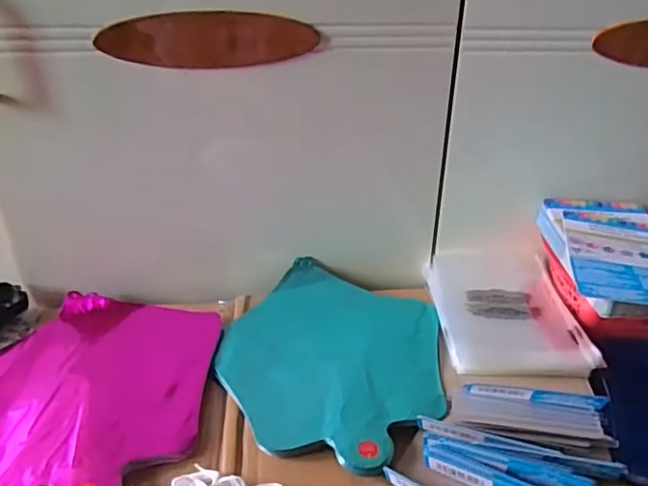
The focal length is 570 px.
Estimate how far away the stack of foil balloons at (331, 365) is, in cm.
54.9
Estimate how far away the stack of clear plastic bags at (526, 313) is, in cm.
60.1
